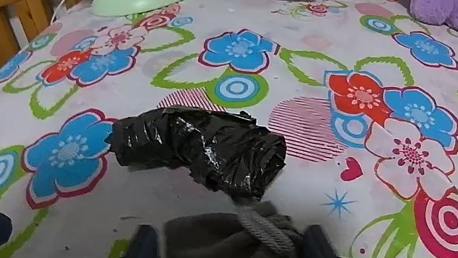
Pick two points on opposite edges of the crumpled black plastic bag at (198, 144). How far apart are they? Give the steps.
True size ~ 9.7 cm
Endpoints: (119, 120), (281, 170)
Size in the image = sqrt((281 - 119)**2 + (170 - 120)**2) = 170 px
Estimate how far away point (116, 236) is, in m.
0.157
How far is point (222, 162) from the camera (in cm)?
15.3
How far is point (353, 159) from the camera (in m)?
0.183
